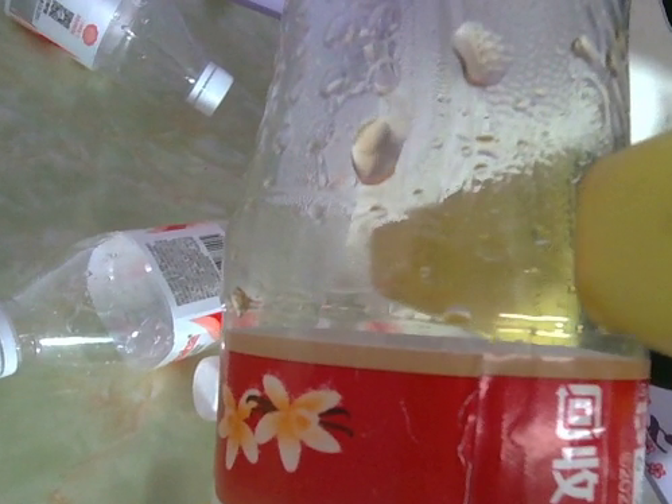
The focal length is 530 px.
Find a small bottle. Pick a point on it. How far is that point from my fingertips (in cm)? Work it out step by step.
Where the fingertips would meet: at (404, 488), depth ~ 9.5 cm
Small bottle: at (131, 297), depth ~ 22.3 cm
Forward = object depth - fingertip depth = 22.3 - 9.5 = 12.8 cm
Right of the fingertips ~ -11.4 cm
Down from the fingertips ~ -4.1 cm
Total distance = sqrt(forward**2 + right**2 + down**2) = sqrt(12.8**2 + (-11.4)**2 + (-4.1)**2) = 17.6 cm
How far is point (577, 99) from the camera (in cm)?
5.9
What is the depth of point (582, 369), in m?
0.05
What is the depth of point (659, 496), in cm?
66.4
